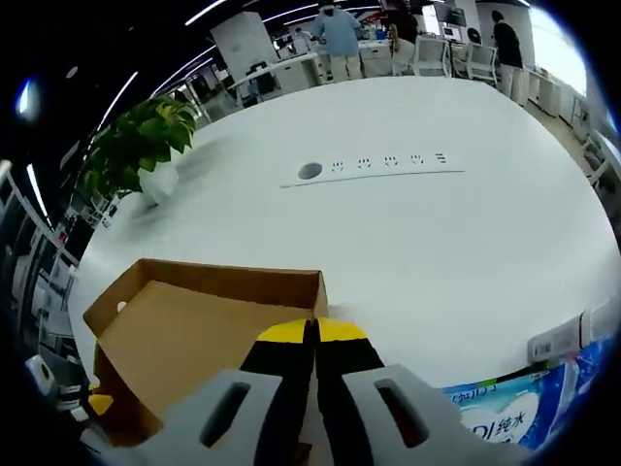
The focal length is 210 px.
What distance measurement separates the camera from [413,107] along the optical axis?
39.4 cm

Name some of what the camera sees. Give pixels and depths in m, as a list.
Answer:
- white table (408, 243): 0.212 m
- raised lid (209, 325): 0.174 m

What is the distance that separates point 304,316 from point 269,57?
18.168 ft

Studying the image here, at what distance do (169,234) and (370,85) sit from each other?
0.745m

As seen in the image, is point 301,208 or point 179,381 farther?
point 301,208

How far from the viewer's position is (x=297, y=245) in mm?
256

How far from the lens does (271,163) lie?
39.3cm

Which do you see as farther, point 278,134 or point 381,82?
point 381,82

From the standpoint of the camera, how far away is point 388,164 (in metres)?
0.294

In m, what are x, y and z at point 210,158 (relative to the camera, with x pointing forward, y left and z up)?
(0.539, 0.308, 0.215)

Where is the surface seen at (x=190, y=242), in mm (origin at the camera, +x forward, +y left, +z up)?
(330, 223, -23)

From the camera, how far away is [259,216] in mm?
308

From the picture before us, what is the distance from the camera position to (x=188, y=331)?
171 mm

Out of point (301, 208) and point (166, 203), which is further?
point (166, 203)

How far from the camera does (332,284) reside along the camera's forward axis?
0.693 ft

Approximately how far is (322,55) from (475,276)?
283.6 cm

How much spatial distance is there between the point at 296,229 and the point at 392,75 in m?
2.763

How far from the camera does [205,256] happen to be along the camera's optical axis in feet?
0.970
